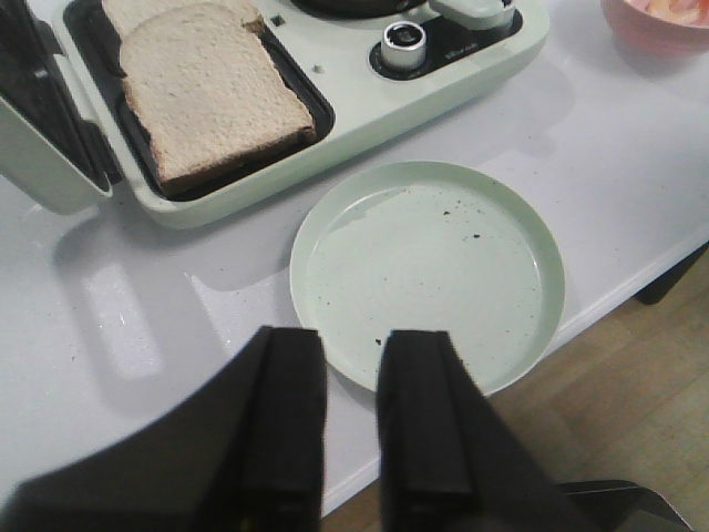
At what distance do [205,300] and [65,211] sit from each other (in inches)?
4.46

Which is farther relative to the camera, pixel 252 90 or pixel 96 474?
pixel 252 90

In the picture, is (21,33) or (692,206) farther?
(692,206)

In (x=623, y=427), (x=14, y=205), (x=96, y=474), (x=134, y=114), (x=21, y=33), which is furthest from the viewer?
(x=623, y=427)

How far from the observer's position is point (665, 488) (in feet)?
3.49

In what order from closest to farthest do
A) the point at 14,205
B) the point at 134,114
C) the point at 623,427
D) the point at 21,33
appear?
the point at 21,33 → the point at 134,114 → the point at 14,205 → the point at 623,427

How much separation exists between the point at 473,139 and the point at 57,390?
356 millimetres

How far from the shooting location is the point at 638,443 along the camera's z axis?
1107mm

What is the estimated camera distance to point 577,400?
1.15 metres

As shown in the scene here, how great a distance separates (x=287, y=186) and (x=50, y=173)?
6.30 inches

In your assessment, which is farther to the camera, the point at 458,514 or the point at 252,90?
the point at 252,90

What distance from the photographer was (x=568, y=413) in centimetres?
113.9

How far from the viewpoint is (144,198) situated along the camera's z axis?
35.4 cm

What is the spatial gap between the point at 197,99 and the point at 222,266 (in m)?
0.12

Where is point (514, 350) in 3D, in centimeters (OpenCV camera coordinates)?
(10.3, 7.1, 35.5)

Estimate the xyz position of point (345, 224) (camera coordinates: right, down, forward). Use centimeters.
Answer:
(-0.8, -1.3, 40.5)

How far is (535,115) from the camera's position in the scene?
18.30 inches

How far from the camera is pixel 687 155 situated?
17.32 inches

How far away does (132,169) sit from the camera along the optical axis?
36.6cm

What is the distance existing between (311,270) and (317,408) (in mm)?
299

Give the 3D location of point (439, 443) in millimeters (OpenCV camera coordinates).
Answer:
(12, 29, 78)

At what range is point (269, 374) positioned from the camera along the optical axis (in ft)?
0.32

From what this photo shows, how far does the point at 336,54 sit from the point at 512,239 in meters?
0.20
